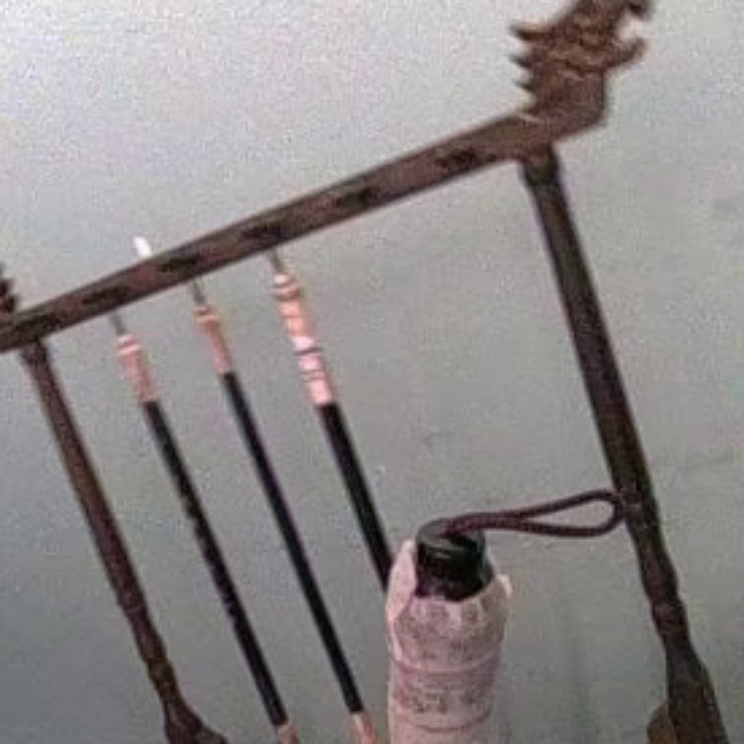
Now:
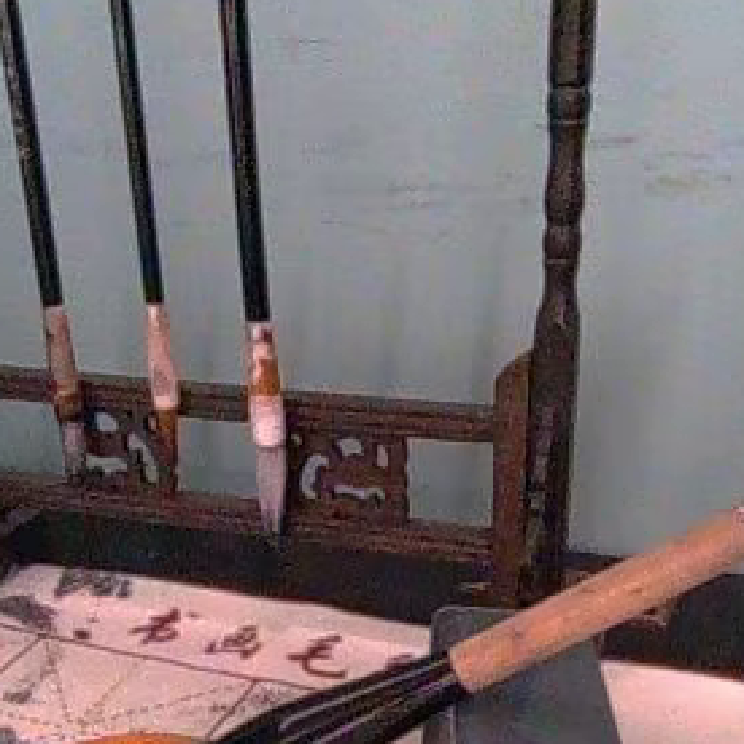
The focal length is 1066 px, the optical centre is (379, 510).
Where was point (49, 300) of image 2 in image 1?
[277, 720]
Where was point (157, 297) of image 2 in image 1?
[358, 707]
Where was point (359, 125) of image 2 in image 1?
[498, 490]
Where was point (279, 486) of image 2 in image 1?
out of view
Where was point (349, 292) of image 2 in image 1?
[527, 621]
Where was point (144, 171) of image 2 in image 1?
[325, 617]
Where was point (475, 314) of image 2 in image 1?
[640, 621]
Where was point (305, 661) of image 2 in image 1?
out of view
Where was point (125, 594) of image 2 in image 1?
out of view
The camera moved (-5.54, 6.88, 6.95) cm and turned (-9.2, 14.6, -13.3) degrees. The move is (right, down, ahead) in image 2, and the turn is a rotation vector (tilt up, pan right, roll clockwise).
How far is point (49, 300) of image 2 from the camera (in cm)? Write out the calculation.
In image 1: (277, 720)
Lens distortion: small
Without the rotation = (277, 720) rotated by (9.2, -14.6, 13.3) degrees = (-33, 492)
Parallax in y = 492 − 300 = 192 px
Pixels from centre = 492 − 510 = -18 px
Depth = (focal length × move down − pixels from centre × move ahead) / parallax = (1066 × 6.88 − (-18) × 6.95) / 192 = (7334.08 − (-125.1)) / 192 = 7459.18 / 192 = 38.8 cm
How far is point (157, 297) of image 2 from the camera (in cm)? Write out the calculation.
In image 1: (358, 707)
Lens distortion: small
Without the rotation = (358, 707) rotated by (9.2, -14.6, 13.3) degrees = (57, 496)
Parallax in y = 496 − 297 = 199 px
Pixels from centre = 496 − 510 = -14 px
Depth = (focal length × move down − pixels from centre × move ahead) / parallax = (1066 × 6.88 − (-14) × 6.95) / 199 = (7334.08 − (-97.3)) / 199 = 7431.38 / 199 = 37.3 cm
